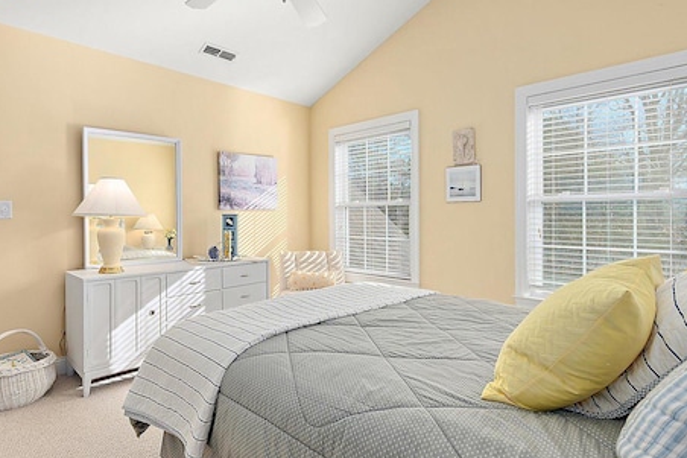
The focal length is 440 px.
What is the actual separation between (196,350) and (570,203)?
2.72 metres

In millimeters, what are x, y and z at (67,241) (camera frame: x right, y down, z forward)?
(-2010, 88, 3034)

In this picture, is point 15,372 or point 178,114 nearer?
point 15,372

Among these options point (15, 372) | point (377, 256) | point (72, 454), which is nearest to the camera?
point (72, 454)

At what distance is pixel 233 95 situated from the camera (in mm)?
4058

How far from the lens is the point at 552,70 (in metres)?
3.15

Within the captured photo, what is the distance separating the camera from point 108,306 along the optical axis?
9.20 ft

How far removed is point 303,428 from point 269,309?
0.86 meters

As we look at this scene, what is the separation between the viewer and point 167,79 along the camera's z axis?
3552mm

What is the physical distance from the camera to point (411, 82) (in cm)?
394

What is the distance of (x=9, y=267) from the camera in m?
2.77

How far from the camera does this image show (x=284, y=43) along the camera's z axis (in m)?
3.67

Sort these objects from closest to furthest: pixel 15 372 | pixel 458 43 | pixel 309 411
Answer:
pixel 309 411, pixel 15 372, pixel 458 43

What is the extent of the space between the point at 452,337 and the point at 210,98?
10.3 ft

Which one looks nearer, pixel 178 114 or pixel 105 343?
pixel 105 343

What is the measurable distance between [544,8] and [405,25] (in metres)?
1.21

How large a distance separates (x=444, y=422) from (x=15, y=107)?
10.6 feet

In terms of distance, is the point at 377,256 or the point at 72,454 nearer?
the point at 72,454

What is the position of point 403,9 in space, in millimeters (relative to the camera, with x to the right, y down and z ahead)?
(506, -1888, 3759)

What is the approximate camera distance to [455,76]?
11.9 ft

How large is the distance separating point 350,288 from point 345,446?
1.49 metres

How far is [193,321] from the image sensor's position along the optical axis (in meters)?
1.83

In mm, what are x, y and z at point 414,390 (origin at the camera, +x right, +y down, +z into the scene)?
(186, 433, 1212)
